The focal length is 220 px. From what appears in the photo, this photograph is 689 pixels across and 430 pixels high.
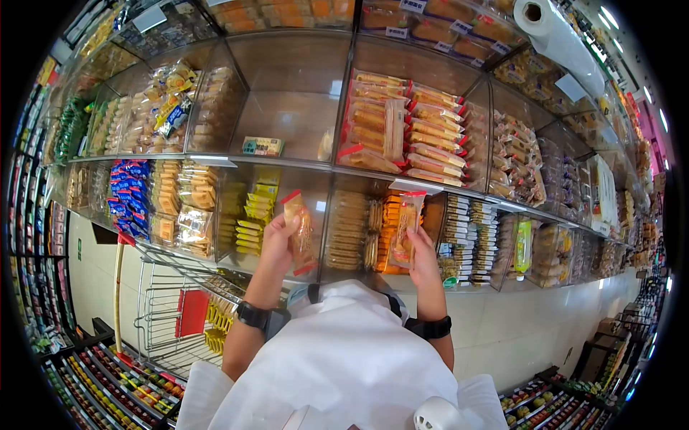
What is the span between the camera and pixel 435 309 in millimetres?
352

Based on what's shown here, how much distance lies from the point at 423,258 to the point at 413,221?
0.072 m

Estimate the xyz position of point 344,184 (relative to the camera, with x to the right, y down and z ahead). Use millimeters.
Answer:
(6, -112, 699)

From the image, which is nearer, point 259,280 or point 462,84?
point 259,280

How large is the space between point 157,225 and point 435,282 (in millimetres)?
785

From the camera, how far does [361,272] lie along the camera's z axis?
2.205 ft

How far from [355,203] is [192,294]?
28.15 inches

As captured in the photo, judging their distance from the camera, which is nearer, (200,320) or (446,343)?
(446,343)

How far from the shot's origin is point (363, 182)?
707mm

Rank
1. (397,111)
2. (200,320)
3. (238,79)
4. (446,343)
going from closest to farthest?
(446,343) → (397,111) → (238,79) → (200,320)

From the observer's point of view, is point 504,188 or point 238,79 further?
point 238,79

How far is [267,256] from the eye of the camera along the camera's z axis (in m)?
0.348

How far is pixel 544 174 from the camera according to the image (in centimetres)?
43.4

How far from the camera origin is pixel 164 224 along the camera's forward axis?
1.708 feet

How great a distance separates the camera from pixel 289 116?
558 millimetres

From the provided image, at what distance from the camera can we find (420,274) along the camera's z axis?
367 mm

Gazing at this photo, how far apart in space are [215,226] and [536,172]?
915 mm

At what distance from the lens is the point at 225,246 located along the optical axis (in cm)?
62.9

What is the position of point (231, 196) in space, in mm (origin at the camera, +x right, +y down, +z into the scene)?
(-356, -74, 641)

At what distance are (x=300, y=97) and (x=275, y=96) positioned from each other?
81mm

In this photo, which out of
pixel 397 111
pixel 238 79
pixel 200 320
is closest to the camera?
pixel 397 111

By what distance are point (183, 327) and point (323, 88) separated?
0.983 meters

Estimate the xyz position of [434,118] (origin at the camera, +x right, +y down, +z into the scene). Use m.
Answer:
(0.208, -0.231, 0.435)
